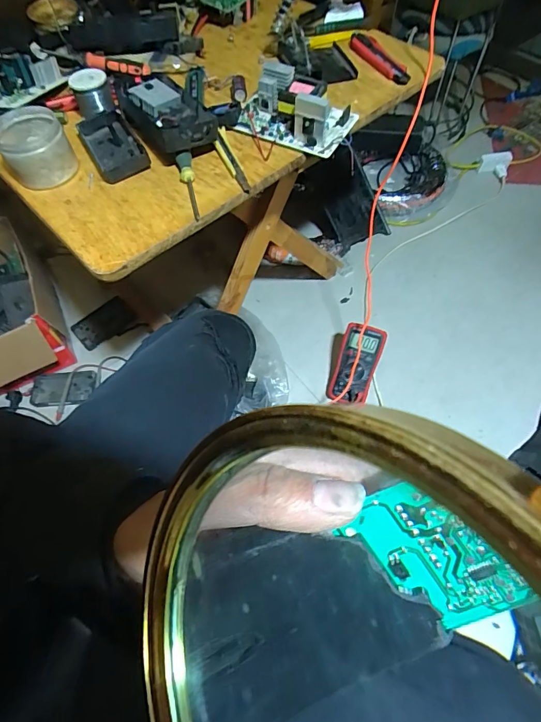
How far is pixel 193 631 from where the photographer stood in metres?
0.082

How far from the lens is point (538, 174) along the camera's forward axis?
1286 mm

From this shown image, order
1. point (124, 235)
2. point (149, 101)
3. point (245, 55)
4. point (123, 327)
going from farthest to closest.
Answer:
point (123, 327) → point (245, 55) → point (149, 101) → point (124, 235)

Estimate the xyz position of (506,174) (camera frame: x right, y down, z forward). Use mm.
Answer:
(747, -591, 1275)

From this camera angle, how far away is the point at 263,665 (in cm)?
8.1

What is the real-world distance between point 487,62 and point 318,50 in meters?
1.320

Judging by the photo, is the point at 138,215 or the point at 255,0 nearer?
the point at 138,215

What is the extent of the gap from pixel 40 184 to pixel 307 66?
429 mm

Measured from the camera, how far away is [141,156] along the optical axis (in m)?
0.525

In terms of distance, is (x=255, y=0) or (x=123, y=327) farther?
(x=123, y=327)

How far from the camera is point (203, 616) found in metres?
0.083

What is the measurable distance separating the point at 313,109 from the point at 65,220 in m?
0.340

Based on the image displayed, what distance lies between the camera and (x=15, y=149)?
1.586 feet

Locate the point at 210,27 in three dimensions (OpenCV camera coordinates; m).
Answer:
(-0.108, -0.595, 0.718)

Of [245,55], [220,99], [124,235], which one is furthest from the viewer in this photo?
[245,55]

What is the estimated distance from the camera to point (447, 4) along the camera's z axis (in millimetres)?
1065

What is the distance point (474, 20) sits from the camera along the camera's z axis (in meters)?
1.102

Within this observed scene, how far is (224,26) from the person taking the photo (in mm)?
715

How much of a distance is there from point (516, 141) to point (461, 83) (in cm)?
28.0

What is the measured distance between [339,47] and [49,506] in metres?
0.791

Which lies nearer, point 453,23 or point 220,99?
point 220,99

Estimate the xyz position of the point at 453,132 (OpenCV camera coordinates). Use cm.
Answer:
(62.1, -77.2, 136.3)

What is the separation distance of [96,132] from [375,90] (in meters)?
0.418
